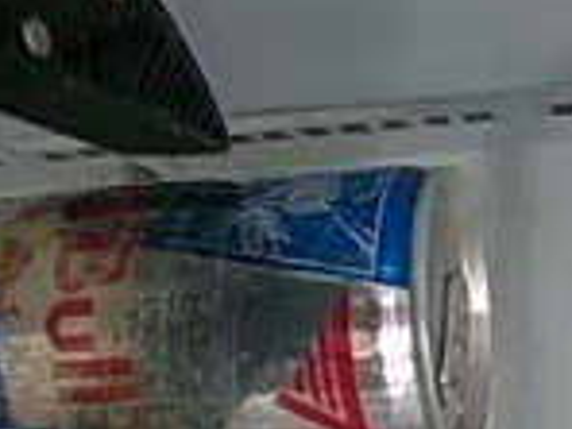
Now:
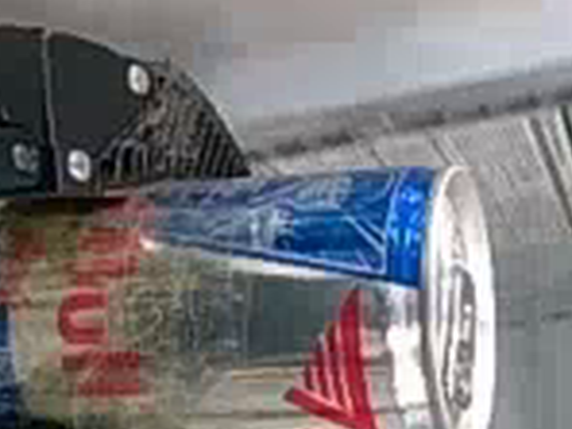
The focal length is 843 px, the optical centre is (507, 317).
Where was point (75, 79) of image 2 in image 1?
moved
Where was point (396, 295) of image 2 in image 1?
moved
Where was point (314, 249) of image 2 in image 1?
moved
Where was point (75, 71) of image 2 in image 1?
moved
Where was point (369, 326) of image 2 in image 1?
moved
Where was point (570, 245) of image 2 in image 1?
out of view
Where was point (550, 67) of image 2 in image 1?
out of view
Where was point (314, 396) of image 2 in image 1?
moved
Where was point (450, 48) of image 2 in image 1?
out of view
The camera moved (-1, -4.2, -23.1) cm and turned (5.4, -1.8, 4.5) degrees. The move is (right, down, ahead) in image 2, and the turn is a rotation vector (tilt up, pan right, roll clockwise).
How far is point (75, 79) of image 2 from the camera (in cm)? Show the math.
Match in image 1: it moved, so can't triangulate
Depth by eye ≈ 13.0 cm
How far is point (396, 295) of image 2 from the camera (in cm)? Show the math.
Match in image 1: it moved, so can't triangulate
Depth by eye ≈ 12.6 cm
